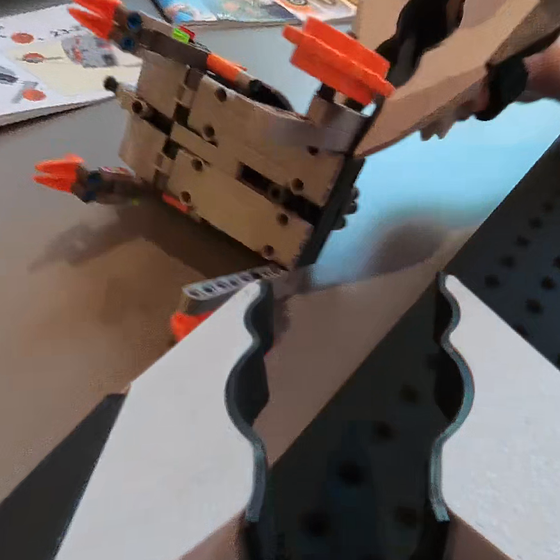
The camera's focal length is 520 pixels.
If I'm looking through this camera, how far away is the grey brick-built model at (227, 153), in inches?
Close to 9.3 inches.
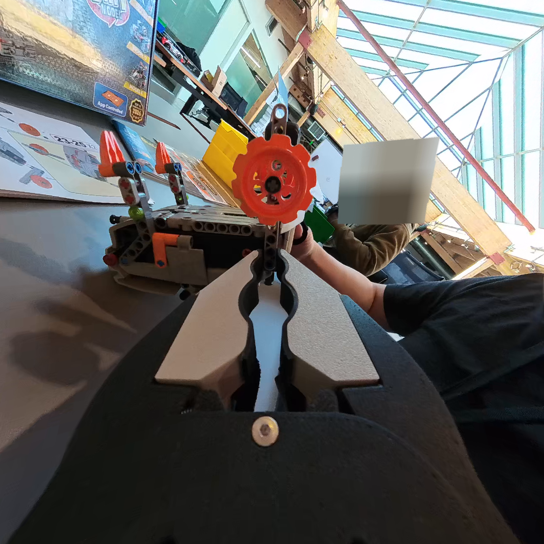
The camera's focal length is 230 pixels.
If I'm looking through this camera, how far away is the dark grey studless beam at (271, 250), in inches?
Close to 5.4 inches.
